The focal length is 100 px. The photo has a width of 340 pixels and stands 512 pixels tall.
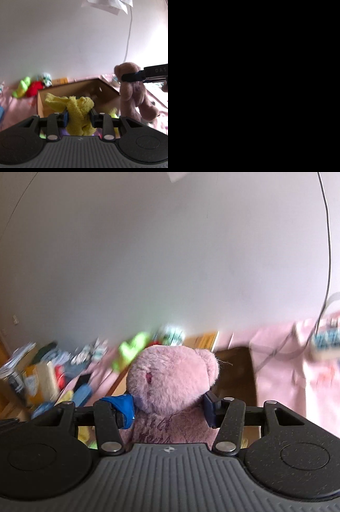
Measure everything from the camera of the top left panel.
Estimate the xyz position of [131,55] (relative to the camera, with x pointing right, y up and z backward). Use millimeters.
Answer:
(469, 279, -842)

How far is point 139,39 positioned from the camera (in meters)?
0.788

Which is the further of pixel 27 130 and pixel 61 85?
pixel 61 85

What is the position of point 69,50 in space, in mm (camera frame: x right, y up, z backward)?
(-110, 246, -684)

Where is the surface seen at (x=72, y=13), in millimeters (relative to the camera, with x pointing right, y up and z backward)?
(-78, 515, -560)

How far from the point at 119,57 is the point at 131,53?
0.153m

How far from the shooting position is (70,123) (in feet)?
0.397

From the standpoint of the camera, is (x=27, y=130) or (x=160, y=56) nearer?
(x=27, y=130)

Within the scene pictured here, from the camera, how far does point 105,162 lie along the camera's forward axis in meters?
0.038

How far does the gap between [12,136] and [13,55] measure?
754 mm

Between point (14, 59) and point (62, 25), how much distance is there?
0.445 m

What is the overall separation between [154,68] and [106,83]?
323mm

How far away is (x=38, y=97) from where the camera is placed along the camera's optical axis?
1.245ft

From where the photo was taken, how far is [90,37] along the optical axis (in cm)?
68.0

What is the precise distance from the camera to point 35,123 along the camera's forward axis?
0.239 feet

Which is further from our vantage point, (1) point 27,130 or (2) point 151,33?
(2) point 151,33

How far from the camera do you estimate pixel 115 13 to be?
0.471 metres

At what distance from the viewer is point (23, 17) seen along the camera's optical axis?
1.536 ft

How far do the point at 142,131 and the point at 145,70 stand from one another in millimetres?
126

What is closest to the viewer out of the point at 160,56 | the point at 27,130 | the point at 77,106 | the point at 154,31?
the point at 27,130

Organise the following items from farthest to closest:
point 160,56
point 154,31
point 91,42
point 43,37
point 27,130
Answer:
point 160,56 → point 154,31 → point 91,42 → point 43,37 → point 27,130

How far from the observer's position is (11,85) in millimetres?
649

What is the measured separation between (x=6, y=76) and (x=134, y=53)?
1200 millimetres
